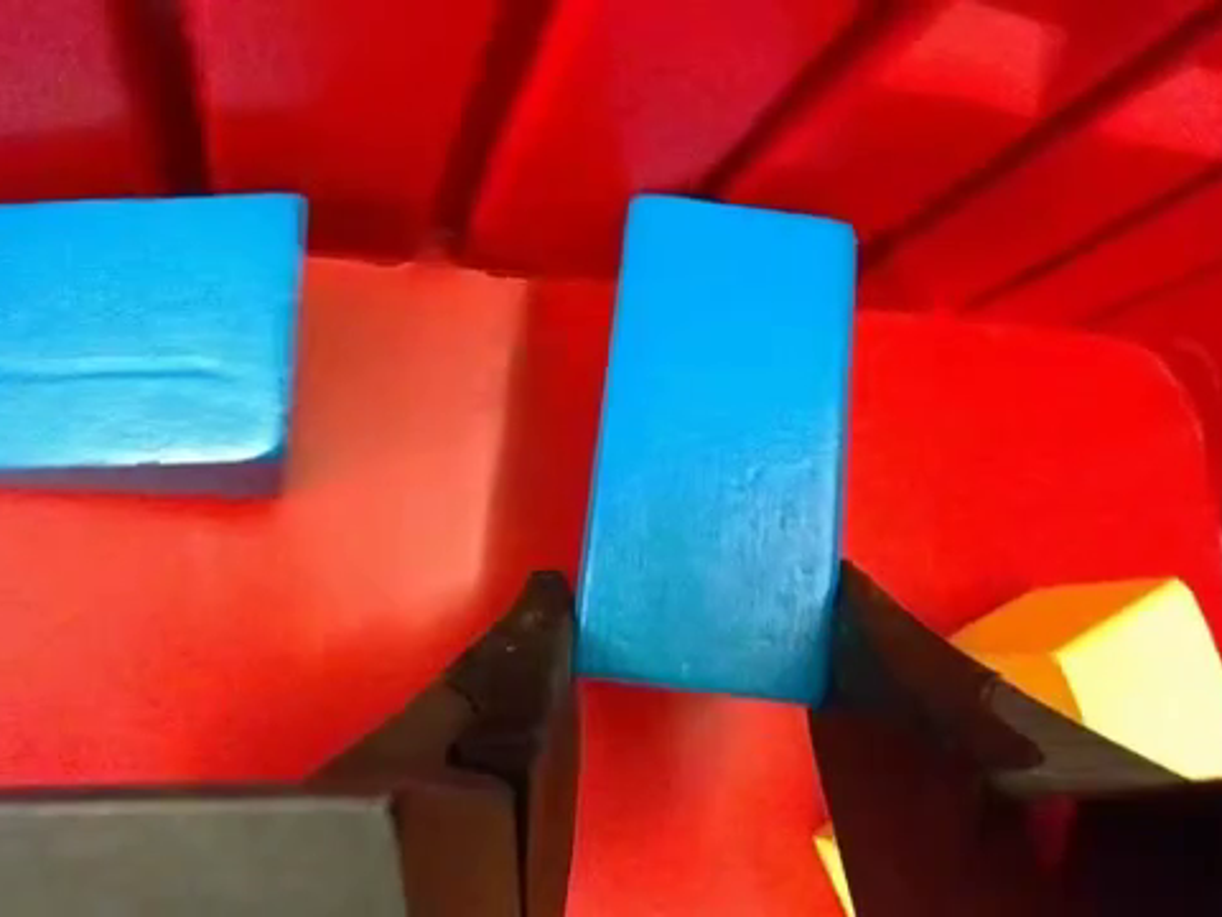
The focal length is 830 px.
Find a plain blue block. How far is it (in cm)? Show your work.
Pixel: (714, 526)
Endpoints: (698, 689), (746, 210)
Apparent size = sqrt((746 - 698)**2 + (689 - 210)**2) = 481 px
Physical size ~ 5.8 cm
Distance from the camera = focal length * physical size / apparent size = 830 * 5.8 / 481 = 10.0 cm
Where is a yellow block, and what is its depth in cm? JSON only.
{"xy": [1098, 645], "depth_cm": 11.5}
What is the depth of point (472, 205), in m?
0.114
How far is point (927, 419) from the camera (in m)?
0.155
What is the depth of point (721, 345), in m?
0.097
